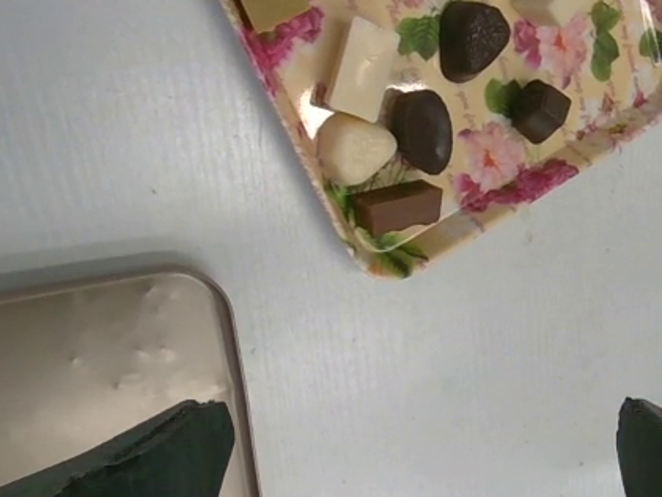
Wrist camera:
Prompt: What does the dark chocolate at x=472, y=25 measure across (inches)? Roughly is fine. Digits only.
Response: 1

Prompt: What's the range from the camera to the dark chocolate at x=472, y=25 (inches)? Roughly is fine. Digits only.
Response: 11

